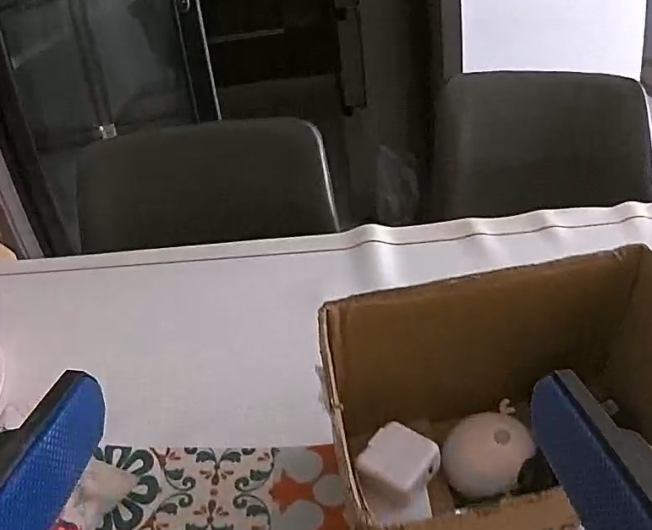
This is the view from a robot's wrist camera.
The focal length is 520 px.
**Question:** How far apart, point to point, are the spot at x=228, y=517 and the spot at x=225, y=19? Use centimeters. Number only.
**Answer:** 314.1

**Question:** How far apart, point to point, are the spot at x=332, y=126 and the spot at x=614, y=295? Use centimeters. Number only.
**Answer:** 235.9

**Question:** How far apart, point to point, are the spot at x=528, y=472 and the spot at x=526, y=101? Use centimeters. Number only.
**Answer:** 60.0

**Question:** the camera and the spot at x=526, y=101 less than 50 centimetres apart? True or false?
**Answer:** False.

